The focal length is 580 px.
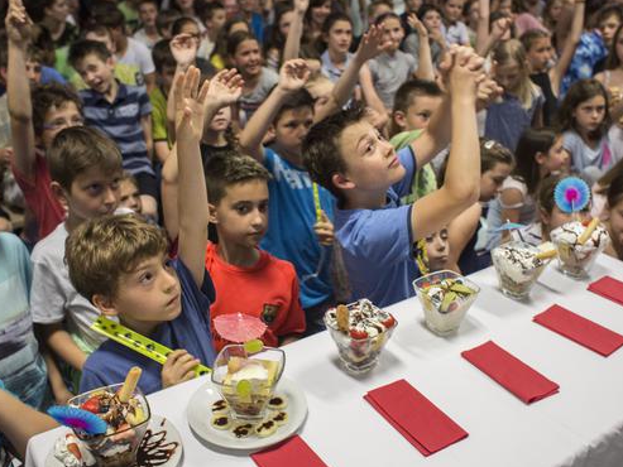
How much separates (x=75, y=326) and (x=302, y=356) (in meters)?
0.97

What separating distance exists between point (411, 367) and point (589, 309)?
1.81 ft

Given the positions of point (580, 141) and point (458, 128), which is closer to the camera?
point (458, 128)

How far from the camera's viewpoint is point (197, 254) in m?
1.58

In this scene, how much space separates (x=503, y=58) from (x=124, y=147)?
7.73 ft

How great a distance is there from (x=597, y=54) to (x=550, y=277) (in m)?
3.94

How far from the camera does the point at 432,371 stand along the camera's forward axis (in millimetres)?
1296

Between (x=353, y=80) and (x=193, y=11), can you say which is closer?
(x=353, y=80)

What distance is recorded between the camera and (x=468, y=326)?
145 cm

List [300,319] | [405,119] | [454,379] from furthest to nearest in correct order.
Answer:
[405,119] → [300,319] → [454,379]

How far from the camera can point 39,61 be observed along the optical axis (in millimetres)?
3597

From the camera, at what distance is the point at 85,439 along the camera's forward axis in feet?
3.25

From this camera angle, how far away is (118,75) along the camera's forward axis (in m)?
4.28

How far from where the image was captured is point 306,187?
246 cm

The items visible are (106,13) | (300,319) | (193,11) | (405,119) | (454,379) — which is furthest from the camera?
(193,11)

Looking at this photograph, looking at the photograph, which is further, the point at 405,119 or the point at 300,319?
the point at 405,119

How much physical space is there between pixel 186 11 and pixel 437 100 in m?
3.79

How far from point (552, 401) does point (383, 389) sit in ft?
1.16

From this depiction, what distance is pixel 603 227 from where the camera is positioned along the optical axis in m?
1.66

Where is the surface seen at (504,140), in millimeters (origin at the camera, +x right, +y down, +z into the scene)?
(1215, -583, 3586)

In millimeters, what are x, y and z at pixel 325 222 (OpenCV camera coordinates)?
(57, -43, 2326)

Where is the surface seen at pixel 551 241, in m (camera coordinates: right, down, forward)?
(0.72, 0.02, 1.70)

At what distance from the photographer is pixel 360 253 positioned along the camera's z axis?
1658 mm
